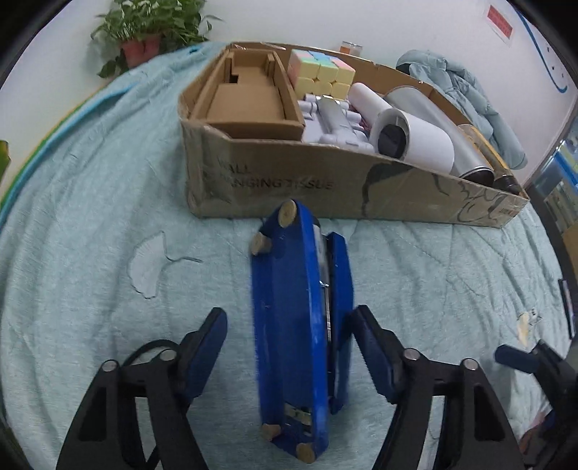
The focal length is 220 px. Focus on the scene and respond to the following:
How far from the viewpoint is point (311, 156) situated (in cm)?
12.3

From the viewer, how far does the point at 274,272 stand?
0.131m

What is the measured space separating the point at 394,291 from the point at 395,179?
8.6 centimetres

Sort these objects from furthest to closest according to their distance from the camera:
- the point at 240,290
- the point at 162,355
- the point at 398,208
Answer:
the point at 398,208 > the point at 240,290 > the point at 162,355

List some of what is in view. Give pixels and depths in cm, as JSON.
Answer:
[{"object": "blue stapler", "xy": [299, 325], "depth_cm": 9.8}]

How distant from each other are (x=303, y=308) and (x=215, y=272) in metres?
0.077

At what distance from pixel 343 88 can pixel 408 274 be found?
196 mm

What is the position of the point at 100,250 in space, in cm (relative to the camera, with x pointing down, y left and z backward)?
(0.0, 15.3, -13.3)

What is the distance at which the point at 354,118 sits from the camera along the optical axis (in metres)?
0.187

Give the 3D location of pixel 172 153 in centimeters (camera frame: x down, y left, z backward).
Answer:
(-10.4, 12.4, -19.8)

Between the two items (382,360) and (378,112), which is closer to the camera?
(382,360)

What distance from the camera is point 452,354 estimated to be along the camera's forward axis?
136 millimetres

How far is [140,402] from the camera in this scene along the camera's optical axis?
9.0 cm

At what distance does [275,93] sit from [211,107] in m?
0.071

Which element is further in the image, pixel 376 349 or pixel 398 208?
pixel 398 208

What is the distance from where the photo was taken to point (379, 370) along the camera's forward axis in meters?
0.075

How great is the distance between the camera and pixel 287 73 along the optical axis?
19.8cm

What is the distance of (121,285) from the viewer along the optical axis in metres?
0.125
